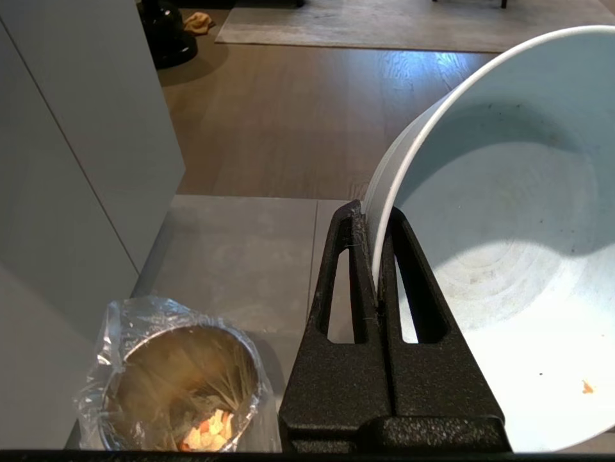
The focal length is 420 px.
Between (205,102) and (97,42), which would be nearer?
(97,42)

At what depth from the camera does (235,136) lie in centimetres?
139.2

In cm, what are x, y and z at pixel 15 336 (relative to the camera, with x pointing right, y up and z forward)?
(-38.5, -14.0, 56.7)

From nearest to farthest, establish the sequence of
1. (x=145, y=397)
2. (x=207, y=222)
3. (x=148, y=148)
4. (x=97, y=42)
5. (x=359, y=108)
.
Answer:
(x=145, y=397) < (x=97, y=42) < (x=148, y=148) < (x=207, y=222) < (x=359, y=108)

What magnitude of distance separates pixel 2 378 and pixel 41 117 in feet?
1.145

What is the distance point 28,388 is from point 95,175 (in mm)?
340

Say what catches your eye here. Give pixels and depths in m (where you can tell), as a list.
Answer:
- dish (562, 244)
- bagged bin (177, 384): 0.670 m

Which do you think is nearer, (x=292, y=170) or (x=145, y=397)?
(x=145, y=397)

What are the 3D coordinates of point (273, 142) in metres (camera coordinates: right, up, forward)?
(-0.109, 0.287, 1.374)

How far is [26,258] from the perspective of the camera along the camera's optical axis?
0.579 meters

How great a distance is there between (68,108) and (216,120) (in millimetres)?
825

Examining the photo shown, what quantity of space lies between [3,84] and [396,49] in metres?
1.638

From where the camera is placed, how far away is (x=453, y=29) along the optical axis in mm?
1988

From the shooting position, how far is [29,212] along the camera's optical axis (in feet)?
1.904

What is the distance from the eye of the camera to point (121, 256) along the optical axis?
821mm

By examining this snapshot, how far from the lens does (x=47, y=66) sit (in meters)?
0.603

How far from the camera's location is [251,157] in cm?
132.1

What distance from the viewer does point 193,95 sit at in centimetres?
155.6
